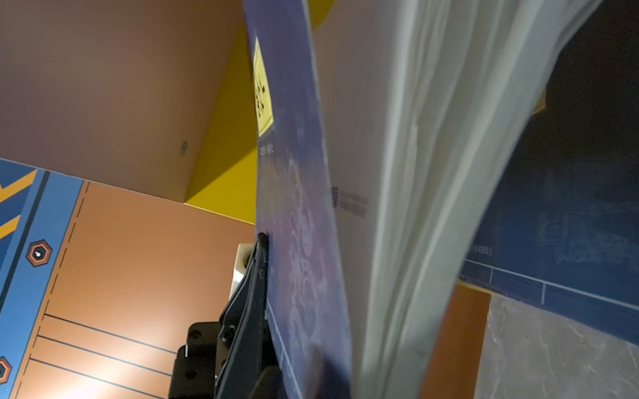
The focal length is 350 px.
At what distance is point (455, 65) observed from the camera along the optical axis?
0.063 meters

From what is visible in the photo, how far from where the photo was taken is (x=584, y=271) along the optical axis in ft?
0.428

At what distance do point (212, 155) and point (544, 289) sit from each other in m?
0.232

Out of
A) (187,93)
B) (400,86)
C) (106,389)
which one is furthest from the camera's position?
(106,389)

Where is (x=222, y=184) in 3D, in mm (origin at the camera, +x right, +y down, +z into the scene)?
(-76, -11, 276)

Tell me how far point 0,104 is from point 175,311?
0.598m

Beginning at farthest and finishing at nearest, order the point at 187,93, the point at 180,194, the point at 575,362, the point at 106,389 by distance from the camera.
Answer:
the point at 106,389 > the point at 575,362 > the point at 180,194 > the point at 187,93

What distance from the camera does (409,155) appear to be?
6.5 cm

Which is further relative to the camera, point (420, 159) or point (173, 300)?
point (173, 300)

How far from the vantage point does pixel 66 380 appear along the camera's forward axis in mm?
640

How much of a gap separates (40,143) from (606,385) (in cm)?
45.3

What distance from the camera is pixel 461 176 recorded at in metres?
0.064

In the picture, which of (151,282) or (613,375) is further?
(151,282)

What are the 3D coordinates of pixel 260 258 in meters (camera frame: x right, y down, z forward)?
(-0.030, 0.028, 0.183)

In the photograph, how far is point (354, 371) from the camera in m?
0.067

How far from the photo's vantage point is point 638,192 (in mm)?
109

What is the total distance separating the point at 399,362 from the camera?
0.218 ft

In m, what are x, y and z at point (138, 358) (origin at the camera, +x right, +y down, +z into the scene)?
(-0.319, 0.262, 0.642)

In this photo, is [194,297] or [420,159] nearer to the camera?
[420,159]

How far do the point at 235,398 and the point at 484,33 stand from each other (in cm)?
18.2

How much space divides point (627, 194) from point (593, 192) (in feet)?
0.052

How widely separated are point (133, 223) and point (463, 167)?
70.6 centimetres

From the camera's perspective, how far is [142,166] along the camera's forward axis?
0.205m
